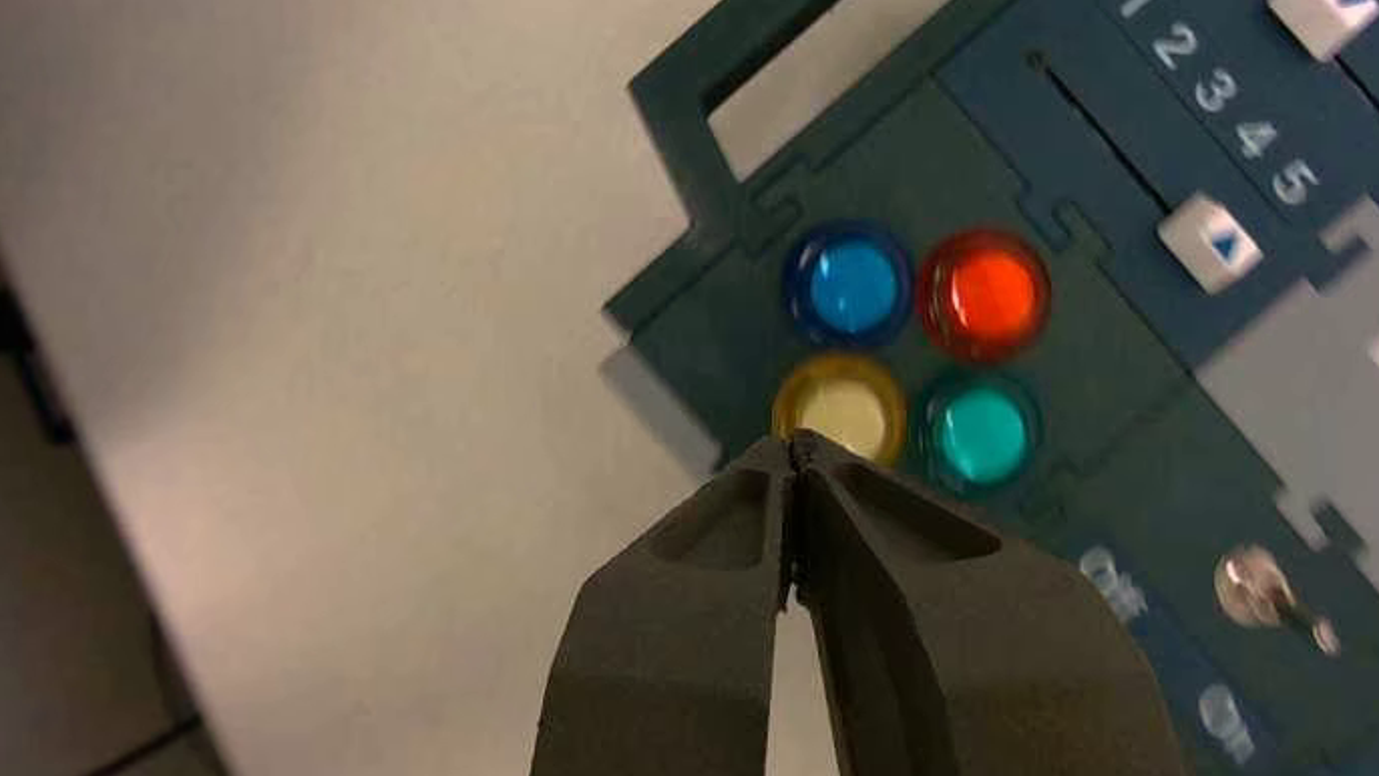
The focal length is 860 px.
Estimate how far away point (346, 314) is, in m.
0.302
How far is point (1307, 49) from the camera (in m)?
0.207
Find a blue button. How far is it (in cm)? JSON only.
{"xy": [847, 288], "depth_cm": 20.2}
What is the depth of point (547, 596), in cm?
30.3
